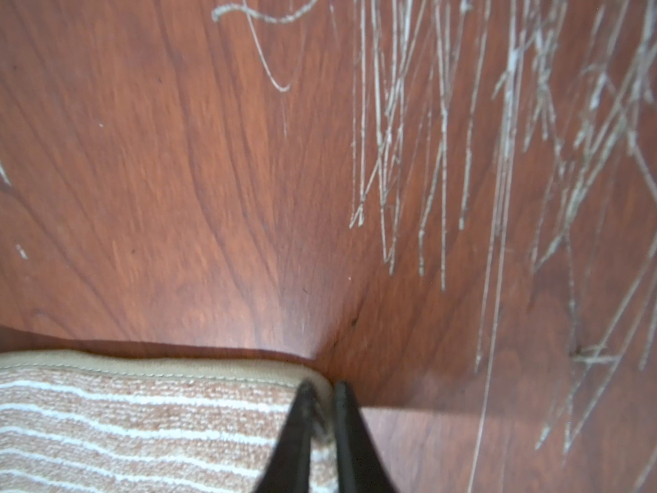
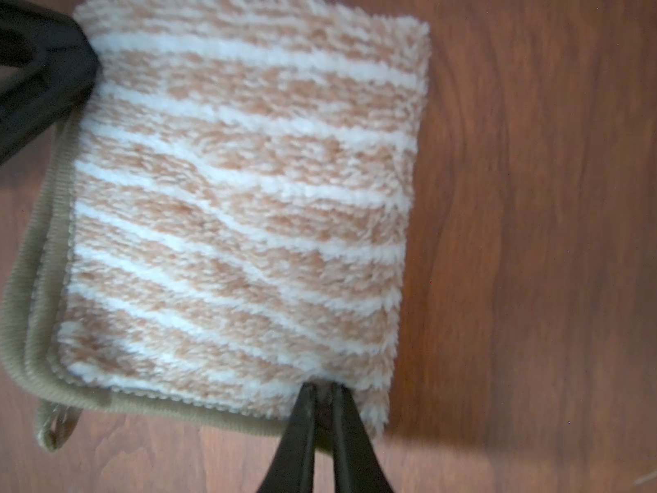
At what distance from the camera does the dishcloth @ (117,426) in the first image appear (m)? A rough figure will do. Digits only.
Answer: 0.12
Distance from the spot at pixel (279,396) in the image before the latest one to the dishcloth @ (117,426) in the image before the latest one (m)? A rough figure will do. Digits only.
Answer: 0.08
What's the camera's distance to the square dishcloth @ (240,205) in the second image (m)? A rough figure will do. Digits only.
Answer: 0.08
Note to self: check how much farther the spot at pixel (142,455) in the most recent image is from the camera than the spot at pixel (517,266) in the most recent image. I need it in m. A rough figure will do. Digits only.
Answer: 0.04
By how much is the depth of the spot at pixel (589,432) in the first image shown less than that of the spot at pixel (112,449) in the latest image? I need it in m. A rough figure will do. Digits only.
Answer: 0.05
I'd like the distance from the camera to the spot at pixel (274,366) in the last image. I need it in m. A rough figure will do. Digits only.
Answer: 0.09
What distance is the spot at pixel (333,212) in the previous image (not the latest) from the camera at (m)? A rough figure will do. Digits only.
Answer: 0.08
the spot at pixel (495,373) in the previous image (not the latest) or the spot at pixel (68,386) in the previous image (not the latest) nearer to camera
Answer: spot at pixel (495,373) in the previous image (not the latest)
